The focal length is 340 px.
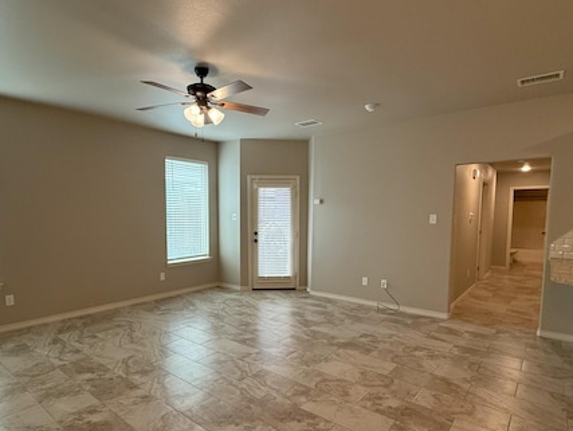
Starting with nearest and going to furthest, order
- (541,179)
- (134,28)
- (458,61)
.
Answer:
1. (134,28)
2. (458,61)
3. (541,179)

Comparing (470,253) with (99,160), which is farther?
(470,253)

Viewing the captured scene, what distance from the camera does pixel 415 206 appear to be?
4830 millimetres

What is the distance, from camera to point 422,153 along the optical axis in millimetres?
4759

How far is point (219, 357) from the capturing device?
3.17 metres

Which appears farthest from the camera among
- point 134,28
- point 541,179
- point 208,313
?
point 541,179

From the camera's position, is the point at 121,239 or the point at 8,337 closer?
the point at 8,337

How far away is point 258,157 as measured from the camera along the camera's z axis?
19.9ft

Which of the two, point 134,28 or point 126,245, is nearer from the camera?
point 134,28

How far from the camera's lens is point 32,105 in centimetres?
405

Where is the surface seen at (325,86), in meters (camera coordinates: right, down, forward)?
(0.38, -1.28, 3.60)

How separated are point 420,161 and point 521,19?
240 cm

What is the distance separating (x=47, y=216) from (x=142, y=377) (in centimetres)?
263

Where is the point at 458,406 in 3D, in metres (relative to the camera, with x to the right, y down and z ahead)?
(1.26, 1.41, 2.46)

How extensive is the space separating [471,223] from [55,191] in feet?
21.2

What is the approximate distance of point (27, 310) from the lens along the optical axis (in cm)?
391

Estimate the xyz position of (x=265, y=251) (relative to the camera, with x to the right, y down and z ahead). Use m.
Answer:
(-0.41, 0.69, 6.11)

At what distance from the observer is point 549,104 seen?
3.95m

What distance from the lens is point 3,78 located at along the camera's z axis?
3.28m

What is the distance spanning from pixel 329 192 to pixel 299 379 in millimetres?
3376

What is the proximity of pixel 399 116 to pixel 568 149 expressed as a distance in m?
1.84

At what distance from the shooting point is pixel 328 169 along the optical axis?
563cm

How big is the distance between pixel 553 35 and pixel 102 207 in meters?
5.09
